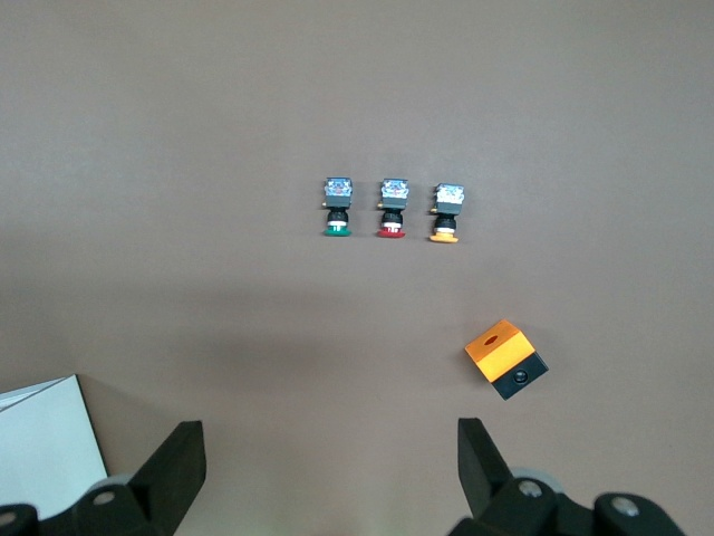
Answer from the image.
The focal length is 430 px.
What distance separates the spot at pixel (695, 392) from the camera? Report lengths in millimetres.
628 mm

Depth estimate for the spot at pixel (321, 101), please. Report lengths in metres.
0.596 m

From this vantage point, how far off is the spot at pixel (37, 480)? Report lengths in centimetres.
53.9 cm

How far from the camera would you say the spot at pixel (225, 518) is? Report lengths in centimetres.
67.3 cm

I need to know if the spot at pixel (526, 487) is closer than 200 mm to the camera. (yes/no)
yes

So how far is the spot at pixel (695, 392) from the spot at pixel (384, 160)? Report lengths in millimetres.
567 mm

